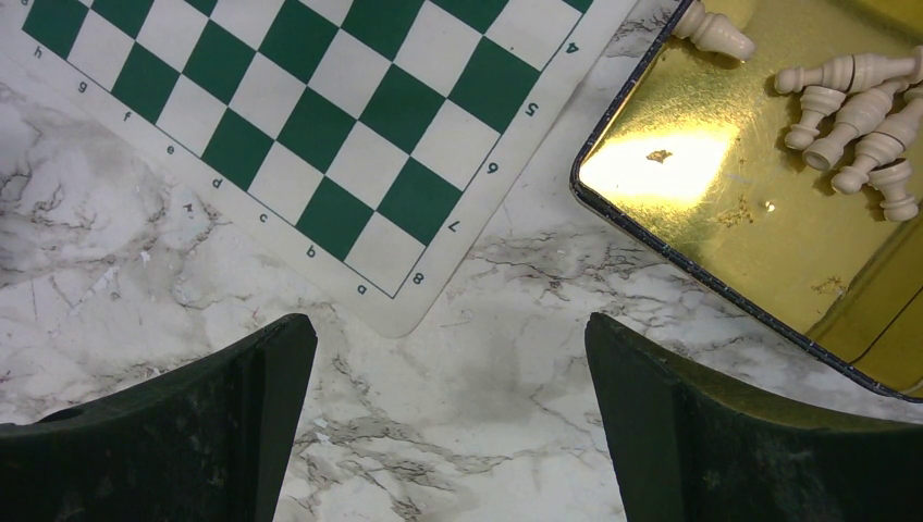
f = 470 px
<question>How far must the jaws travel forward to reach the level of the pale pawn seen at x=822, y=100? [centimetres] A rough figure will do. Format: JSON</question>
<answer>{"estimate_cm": 11}</answer>
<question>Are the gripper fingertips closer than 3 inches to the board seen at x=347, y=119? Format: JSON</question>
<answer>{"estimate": false}</answer>
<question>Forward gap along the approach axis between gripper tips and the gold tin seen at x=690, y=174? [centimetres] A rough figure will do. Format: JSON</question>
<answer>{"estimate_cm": 11}</answer>
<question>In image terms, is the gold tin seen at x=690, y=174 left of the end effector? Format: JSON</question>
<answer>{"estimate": false}</answer>
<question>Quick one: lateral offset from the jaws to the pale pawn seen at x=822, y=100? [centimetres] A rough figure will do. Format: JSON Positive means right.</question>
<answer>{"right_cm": 17}</answer>
